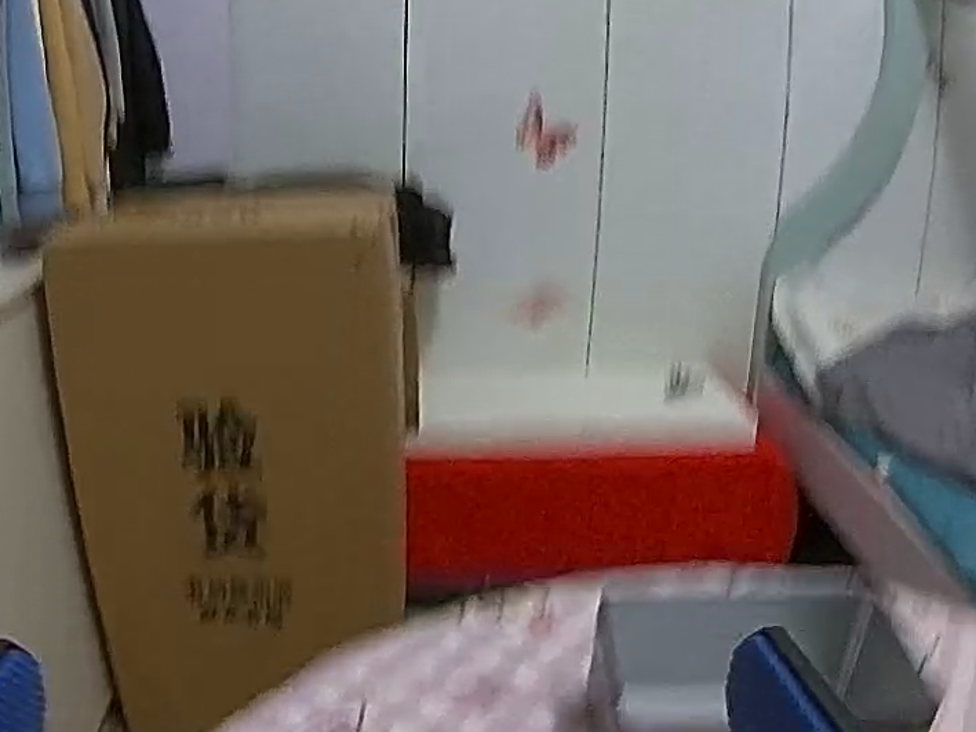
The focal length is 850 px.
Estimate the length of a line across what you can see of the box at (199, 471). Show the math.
Real span ~ 44.2 cm
Endpoints: (72, 482), (401, 454)
Apparent span = sqrt((401 - 72)**2 + (482 - 454)**2) = 330 px
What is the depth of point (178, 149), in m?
1.503
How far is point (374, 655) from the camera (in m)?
0.439
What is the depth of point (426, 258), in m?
1.460
